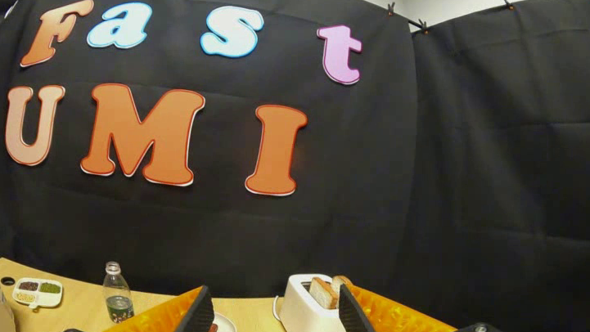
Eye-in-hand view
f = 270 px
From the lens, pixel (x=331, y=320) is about 17.0 inches away.
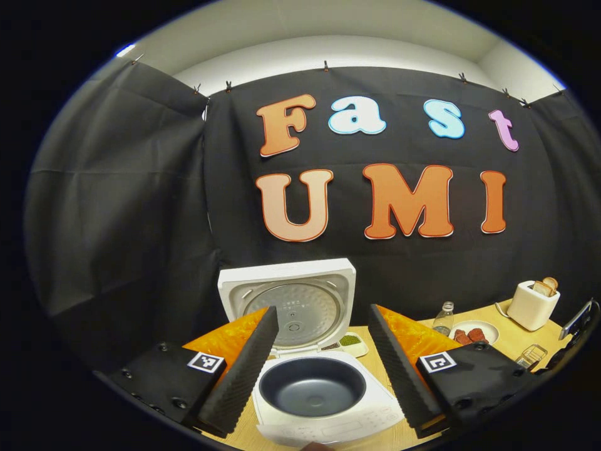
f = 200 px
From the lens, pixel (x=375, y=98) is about 24.6 inches away.
